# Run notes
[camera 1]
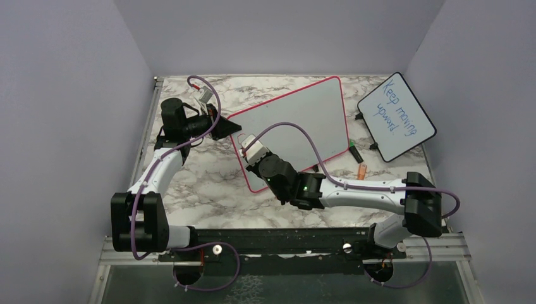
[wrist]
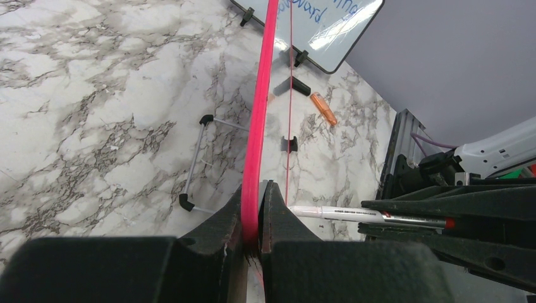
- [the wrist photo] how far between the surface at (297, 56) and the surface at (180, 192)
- 0.432 m
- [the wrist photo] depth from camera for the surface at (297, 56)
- 0.635 m
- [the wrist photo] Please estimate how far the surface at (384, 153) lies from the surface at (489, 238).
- 0.513 m
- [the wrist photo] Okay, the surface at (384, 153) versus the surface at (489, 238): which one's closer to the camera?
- the surface at (489, 238)
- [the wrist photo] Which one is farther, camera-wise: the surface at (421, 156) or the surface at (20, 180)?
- the surface at (421, 156)
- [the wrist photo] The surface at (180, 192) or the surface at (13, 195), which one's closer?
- the surface at (13, 195)
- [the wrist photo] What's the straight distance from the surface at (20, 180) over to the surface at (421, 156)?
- 0.831 m
